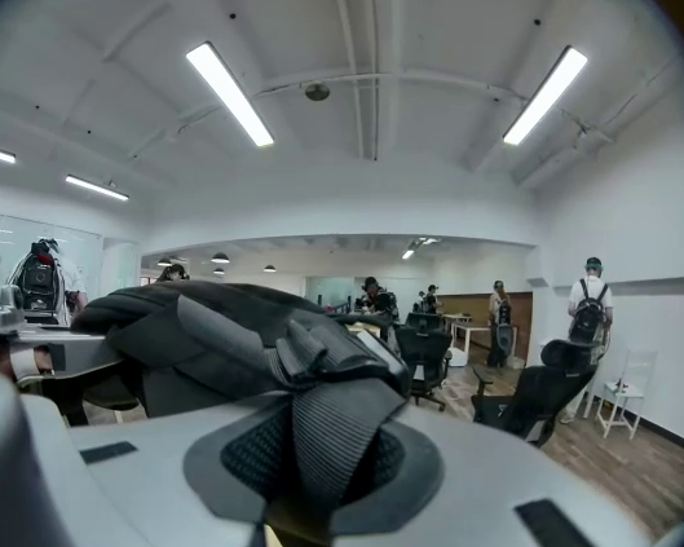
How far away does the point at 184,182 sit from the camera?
3.24 metres

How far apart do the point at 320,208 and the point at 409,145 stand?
1.71 metres

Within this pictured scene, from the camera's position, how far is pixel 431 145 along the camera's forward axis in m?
2.65

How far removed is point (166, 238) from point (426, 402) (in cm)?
539.3

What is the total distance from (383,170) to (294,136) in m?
1.47

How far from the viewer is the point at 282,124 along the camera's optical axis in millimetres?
2409

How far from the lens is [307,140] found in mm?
2750

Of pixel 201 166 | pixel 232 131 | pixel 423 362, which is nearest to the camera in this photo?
pixel 423 362

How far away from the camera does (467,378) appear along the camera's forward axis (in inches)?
103.79

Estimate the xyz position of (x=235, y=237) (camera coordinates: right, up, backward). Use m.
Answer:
(-1.787, 0.648, -3.021)

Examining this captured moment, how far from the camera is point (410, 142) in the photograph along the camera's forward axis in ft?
8.75

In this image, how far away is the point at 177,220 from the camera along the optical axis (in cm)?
317.7

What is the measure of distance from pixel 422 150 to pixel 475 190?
3.443 feet

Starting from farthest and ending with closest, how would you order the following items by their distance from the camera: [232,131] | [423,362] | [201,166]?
1. [201,166]
2. [232,131]
3. [423,362]

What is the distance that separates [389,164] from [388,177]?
24.8 centimetres

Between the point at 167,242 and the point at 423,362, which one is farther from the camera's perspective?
the point at 167,242

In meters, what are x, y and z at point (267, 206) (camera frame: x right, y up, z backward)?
(-1.227, 1.143, -3.041)

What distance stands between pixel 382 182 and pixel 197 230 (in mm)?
3397

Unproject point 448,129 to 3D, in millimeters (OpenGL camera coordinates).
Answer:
(1502, 2019, -2284)

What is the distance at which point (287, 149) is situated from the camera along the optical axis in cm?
293.4

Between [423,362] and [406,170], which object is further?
[406,170]

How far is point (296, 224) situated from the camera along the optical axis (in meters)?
2.96
